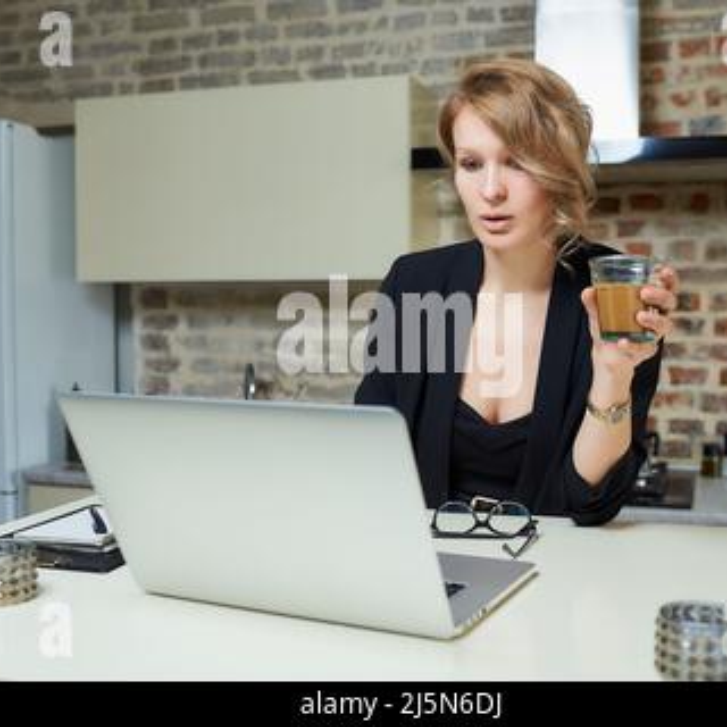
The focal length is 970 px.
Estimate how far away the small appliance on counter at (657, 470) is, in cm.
274.8
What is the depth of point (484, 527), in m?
1.49
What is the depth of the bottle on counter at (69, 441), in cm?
341.4
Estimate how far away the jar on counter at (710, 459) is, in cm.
303.7
